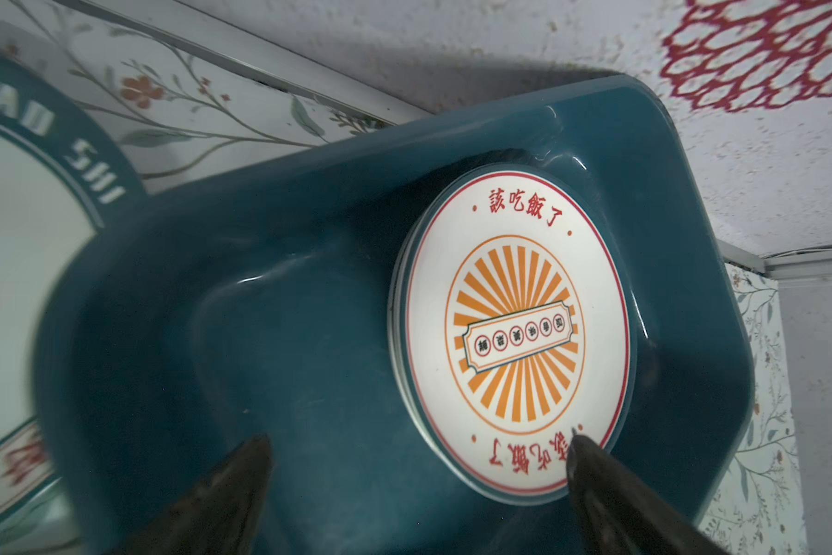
The gripper backs away from the dark teal plastic bin near x=288, y=336 by moving to the right.
Increasing the gripper's distance from the plates near x=513, y=331 requires a lateral move to the left.
